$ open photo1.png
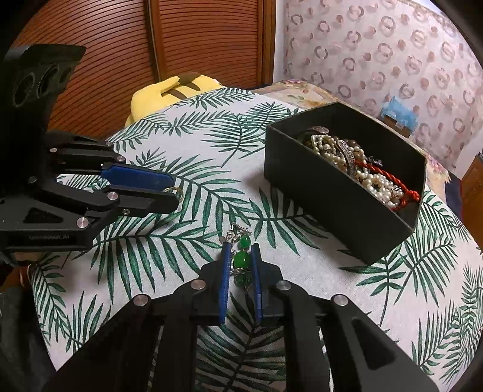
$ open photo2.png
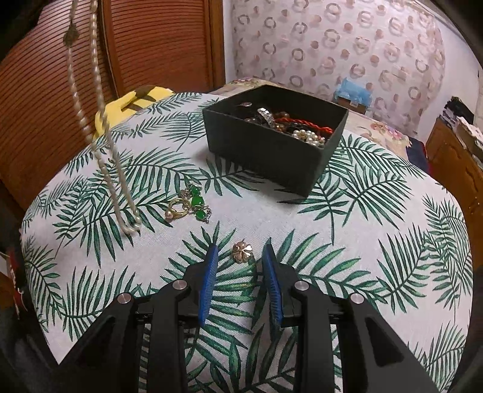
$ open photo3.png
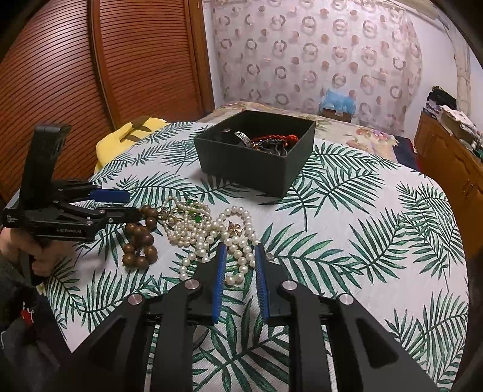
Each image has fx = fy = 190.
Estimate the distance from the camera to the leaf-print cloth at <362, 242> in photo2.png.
Approximately 5.4 inches.

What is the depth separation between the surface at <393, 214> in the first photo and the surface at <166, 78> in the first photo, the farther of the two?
Approximately 23.0 inches.

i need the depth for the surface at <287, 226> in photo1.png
Approximately 5.7 inches.

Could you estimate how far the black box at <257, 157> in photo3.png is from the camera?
Approximately 7.5 inches.

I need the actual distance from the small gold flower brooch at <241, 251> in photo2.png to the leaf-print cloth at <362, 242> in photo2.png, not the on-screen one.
Approximately 4.2 inches.

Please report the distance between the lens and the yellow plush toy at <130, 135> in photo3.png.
Approximately 24.5 inches.

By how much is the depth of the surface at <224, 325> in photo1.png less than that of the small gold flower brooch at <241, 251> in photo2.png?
1.4 inches.

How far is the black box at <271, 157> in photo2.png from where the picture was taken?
Approximately 6.3 inches.

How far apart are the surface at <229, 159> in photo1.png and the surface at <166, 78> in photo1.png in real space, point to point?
Approximately 30.6 inches.

